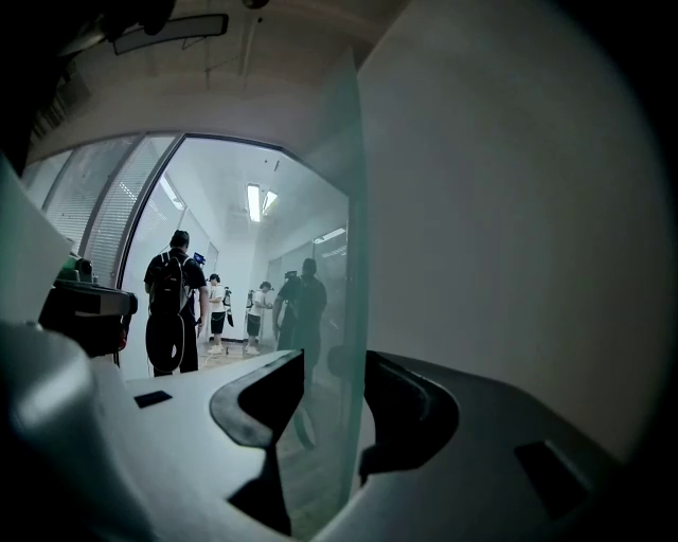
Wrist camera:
How far does the spot at pixel (272, 130) lie from the point of view of this shot? 104.9 cm
